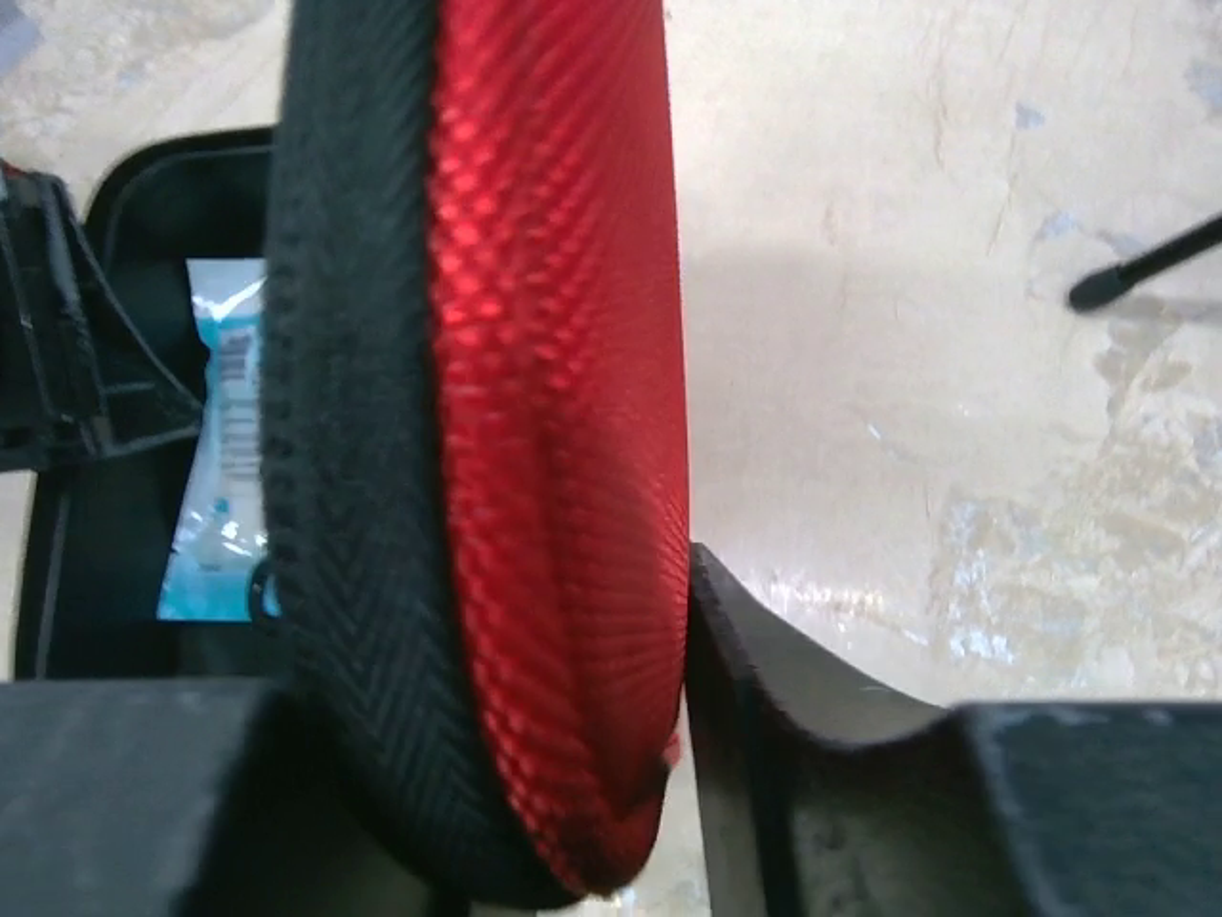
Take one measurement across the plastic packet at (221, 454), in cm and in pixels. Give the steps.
Physical span ≈ 16.7 cm
Edges: (208, 619), (238, 261)
Span in the image = √((238 − 208)² + (619 − 261)²) = 359 px
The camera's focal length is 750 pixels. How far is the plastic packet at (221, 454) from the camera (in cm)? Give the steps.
Distance from the camera = focal length × physical span / span in the image = 750 × 16.7 / 359 = 34.9 cm
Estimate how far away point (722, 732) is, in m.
0.081
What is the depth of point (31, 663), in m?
0.262
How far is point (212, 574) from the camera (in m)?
0.327
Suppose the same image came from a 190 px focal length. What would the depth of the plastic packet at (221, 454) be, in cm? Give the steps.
Distance from the camera = focal length × physical span / span in the image = 190 × 16.7 / 359 = 8.8 cm
